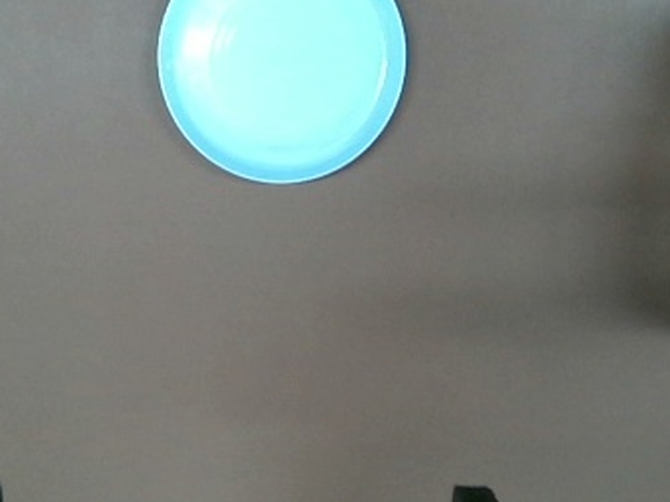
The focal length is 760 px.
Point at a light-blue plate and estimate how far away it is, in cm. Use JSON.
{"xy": [283, 46], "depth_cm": 57.3}
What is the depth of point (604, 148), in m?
0.584
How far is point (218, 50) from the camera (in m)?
0.575
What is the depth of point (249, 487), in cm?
65.2
